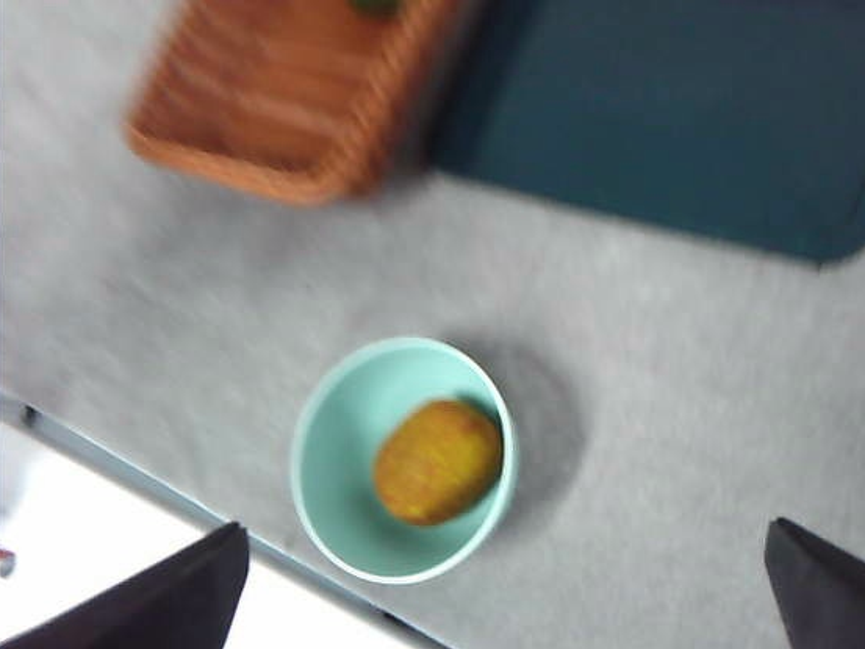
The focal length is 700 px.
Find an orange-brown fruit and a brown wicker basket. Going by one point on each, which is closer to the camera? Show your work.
Orange-brown fruit: pixel (440, 460), depth ~ 34.9 cm
Brown wicker basket: pixel (293, 94), depth ~ 48.6 cm
Comparison: 34.9 < 48.6
Closer: orange-brown fruit
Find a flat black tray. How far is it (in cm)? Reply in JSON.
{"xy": [698, 110], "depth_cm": 39.0}
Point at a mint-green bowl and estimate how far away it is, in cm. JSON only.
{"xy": [330, 471], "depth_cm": 37.7}
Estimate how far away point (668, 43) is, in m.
0.406
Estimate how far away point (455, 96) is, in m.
0.448
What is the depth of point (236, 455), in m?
0.443
